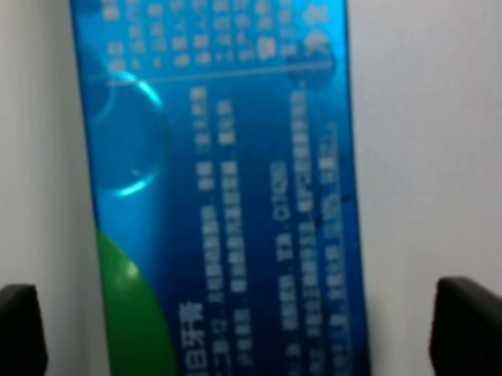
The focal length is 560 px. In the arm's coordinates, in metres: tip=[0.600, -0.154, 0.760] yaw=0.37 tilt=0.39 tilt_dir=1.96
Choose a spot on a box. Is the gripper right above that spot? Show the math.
Box: at (215, 177)
Going straight down, the gripper lands at: (227, 307)
Gap right in the image ≈ -0.002 m
Gap up in the image ≈ 0.030 m
Image right, in the arm's axes = (cos(yaw), sin(yaw)) = (cos(0.37), sin(0.37)) = (0.932, 0.362)
Image up, in the arm's axes = (-sin(yaw), cos(yaw)) = (-0.362, 0.932)
Move = gap right × image right + gap up × image up = -0.002 × (0.932, 0.362) + 0.030 × (-0.362, 0.932) = (-0.013, 0.027) m
Goal = tip + move = (0.600, -0.154) + (-0.013, 0.027) = (0.587, -0.127) m
Distance to move = √((-0.013)² + 0.027²) = 0.030 m
Lined up (within 0.02 m)? 0.030 ≥ 0.02, so no
